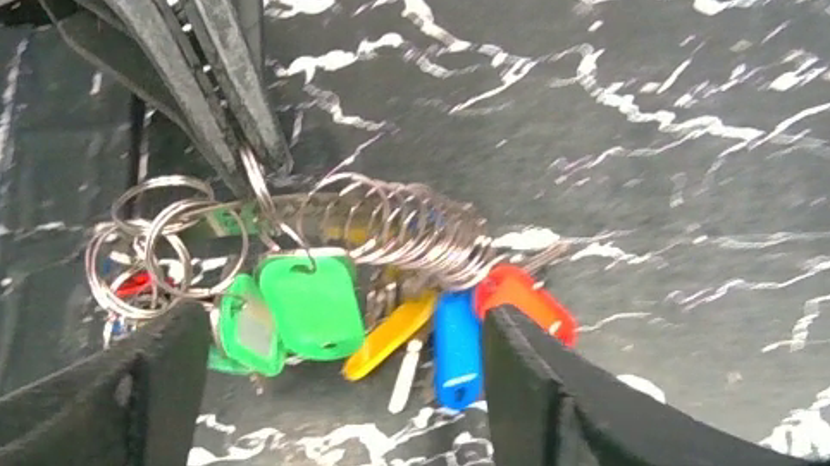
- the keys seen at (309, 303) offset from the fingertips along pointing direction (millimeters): 14
